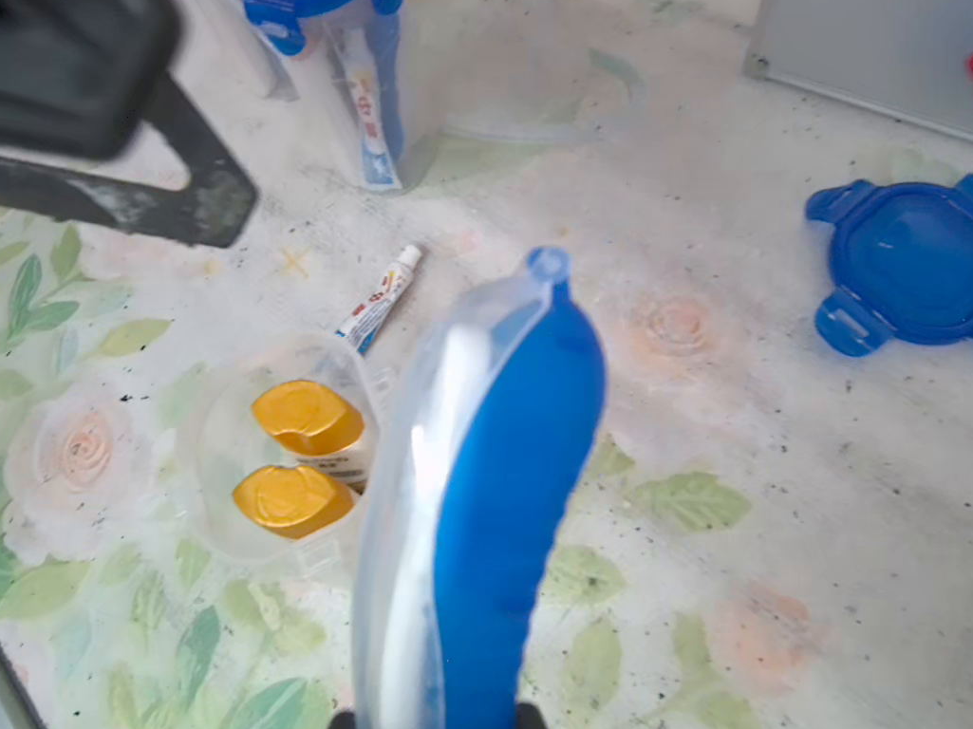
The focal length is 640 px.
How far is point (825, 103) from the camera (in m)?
0.392
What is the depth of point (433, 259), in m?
0.409
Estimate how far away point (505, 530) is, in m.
0.072
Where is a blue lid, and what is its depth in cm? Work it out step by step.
Pixel: (925, 263)
Edge pixels: (925, 183), (933, 343)
Span in pixels = √((933 - 925)² + (343 - 183)²) = 160 px
Physical span ≈ 8.5 cm
Depth = focal length × physical span / span in pixels = 640 × 8.5 / 160 = 34.0 cm
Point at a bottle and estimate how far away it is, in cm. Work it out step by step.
Pixel: (305, 413)
Edge pixels: (297, 460), (343, 399)
Span in pixels = √((343 - 297)² + (460 - 399)²) = 76 px
Physical span ≈ 2.9 cm
Depth = focal length × physical span / span in pixels = 640 × 2.9 / 76 = 24.4 cm
